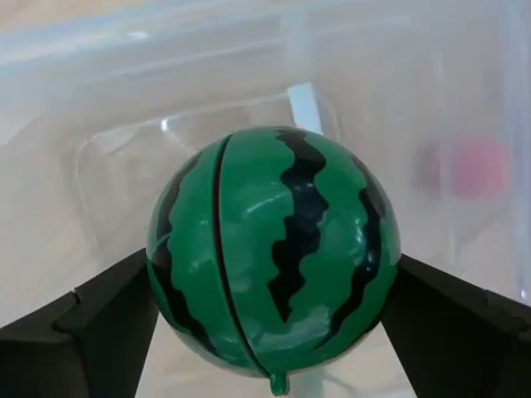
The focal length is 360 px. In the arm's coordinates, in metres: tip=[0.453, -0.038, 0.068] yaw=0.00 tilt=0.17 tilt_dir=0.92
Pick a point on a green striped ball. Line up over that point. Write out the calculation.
Green striped ball: pixel (273, 254)
Spot straight below the gripper: (270, 265)
Error right in the picture ~ -0.006 m
Error up in the picture ~ 0.016 m
Picture right, in the arm's axes = (cos(yaw), sin(yaw)) = (cos(0.00), sin(0.00)) = (1.000, 0.000)
Picture up, in the arm's axes = (-sin(yaw), cos(yaw)) = (0.000, 1.000)
Move = error right * picture right + error up * picture up = -0.006 * (1.000, 0.000) + 0.016 * (0.000, 1.000) = (-0.006, 0.016) m
Target = tip + move = (0.453, -0.038) + (-0.006, 0.016) = (0.447, -0.022) m
Length of the move = sqrt((-0.006)**2 + 0.016**2) = 0.017 m
Lined up already (within 0.02 m)? 0.017 < 0.02, so yes
